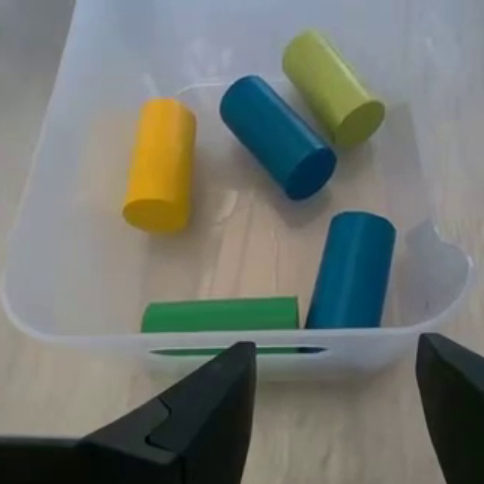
Question: Quick one: depth of the yellow-green cylinder located at (346, 105)? Roughly is fine.
Answer: Its depth is about 23 centimetres.

Question: Give the 3D distance separating the yellow-green cylinder located at (346, 105) and the yellow block located at (161, 163). Roughly is fine.
Answer: I get 9 centimetres.

Question: Looking at the picture, what's the actual width of the yellow block located at (161, 163)? Roughly is fine.
Answer: It's about 3 centimetres across.

